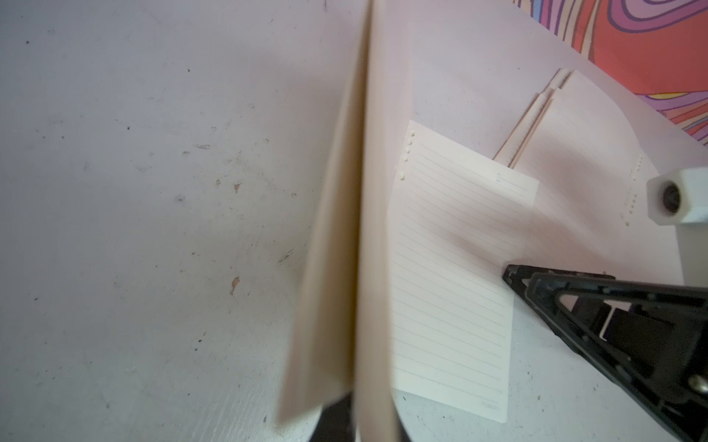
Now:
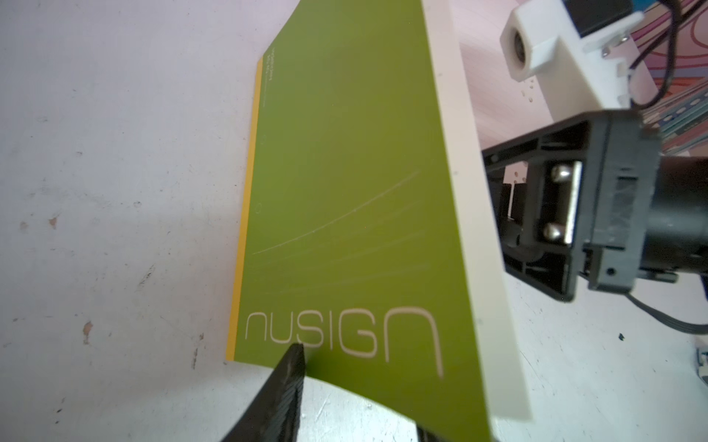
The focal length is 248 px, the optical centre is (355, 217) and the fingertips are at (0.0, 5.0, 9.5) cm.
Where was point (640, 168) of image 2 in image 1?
out of view
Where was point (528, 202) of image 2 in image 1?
[670, 346]
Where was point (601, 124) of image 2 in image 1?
out of view
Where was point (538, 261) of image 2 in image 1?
[679, 405]
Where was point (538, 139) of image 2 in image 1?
[705, 300]
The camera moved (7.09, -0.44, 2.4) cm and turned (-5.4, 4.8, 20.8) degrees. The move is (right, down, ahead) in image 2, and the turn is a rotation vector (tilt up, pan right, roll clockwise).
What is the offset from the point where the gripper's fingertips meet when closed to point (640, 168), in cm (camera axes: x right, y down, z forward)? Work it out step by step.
Same point in image 1: out of view, so can't triangulate
Depth ~ 8.8 cm
Right of the camera = (x - centre x) * depth / focal length = (640 - 355) * 8.8 / 248 = 10.1 cm
Down from the camera = (y - centre y) * depth / focal length = (168 - 217) * 8.8 / 248 = -1.7 cm
From the fingertips = (right, down, depth) - fingertips = (10.1, -1.7, 8.8) - (0.0, 5.0, 9.5) = (10.1, -6.7, -0.7) cm
If I closed now, would that point be between the fingertips? no
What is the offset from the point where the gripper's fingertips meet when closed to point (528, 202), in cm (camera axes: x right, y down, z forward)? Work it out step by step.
Same point in image 1: (670, 346)
Lens distortion: small
With the camera's turn undone = (670, 346) rotated by (5.4, -4.8, -20.8) degrees = (633, 207)
Parallax in x = 633 - 528 = 105 px
Pixels from centre = 633 - 355 = 278 px
Depth = (focal length * move right - pixels from centre * move ahead) / parallax = (248 * 7.09 - 278 * 2.4) / 105 = (1758.32 - 667.2) / 105 = 1091.12 / 105 = 10.4 cm
Right of the camera = (x - centre x) * depth / focal length = (528 - 355) * 10.4 / 248 = 7.3 cm
Down from the camera = (y - centre y) * depth / focal length = (202 - 217) * 10.4 / 248 = -0.6 cm
From the fingertips = (right, down, depth) - fingertips = (7.3, -0.6, 10.4) - (0.0, 5.0, 9.5) = (7.3, -5.6, 0.9) cm
If I closed now, would that point be between the fingertips? no
